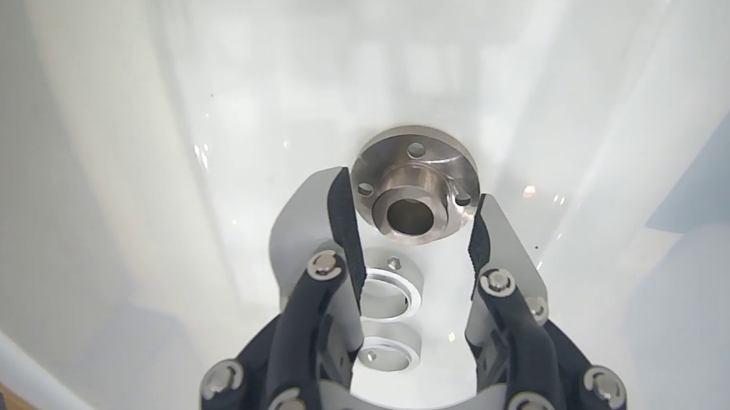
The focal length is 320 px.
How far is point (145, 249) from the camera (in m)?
0.197
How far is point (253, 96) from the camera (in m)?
0.126
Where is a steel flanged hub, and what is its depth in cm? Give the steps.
Position in the image: (413, 186)
Edges: (404, 126), (426, 243)
Span in the image = sqrt((426 - 404)^2 + (243 - 126)^2) = 119 px
Actual span ≈ 4.8 cm
Depth = focal length * actual span / span in the image = 320 * 4.8 / 119 = 12.9 cm
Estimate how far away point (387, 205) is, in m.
0.124
